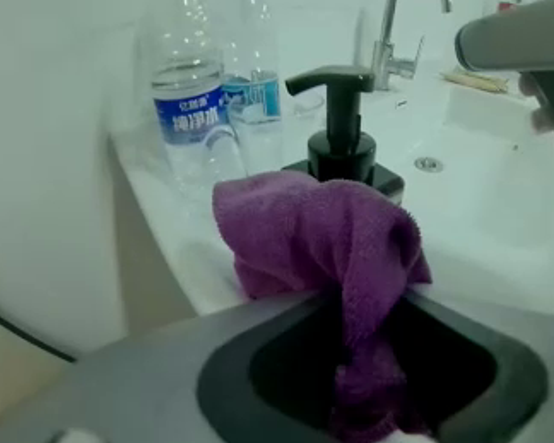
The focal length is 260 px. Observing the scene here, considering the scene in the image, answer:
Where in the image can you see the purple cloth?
(324, 240)

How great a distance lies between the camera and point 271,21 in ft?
1.132

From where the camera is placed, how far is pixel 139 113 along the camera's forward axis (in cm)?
32.8

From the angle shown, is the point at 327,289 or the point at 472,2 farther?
the point at 472,2

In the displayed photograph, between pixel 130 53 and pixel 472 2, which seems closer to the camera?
pixel 130 53

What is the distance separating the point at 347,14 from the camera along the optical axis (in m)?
0.406

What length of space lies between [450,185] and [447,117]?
350 millimetres

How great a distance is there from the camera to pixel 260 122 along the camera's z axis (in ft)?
0.823

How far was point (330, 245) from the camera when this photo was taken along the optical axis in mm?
104

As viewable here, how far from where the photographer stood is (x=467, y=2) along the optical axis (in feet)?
2.015

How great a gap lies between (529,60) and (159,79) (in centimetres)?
24.7

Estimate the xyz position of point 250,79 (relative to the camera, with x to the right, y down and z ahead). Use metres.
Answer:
(-0.032, -0.135, 0.232)

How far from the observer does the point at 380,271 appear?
0.308ft

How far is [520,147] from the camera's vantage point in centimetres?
48.6

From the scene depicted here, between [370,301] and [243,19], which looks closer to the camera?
[370,301]

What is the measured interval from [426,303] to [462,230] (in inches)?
14.94

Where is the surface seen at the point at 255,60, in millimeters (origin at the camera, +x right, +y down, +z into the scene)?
(-29, -155, 229)

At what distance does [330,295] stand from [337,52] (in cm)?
52.6
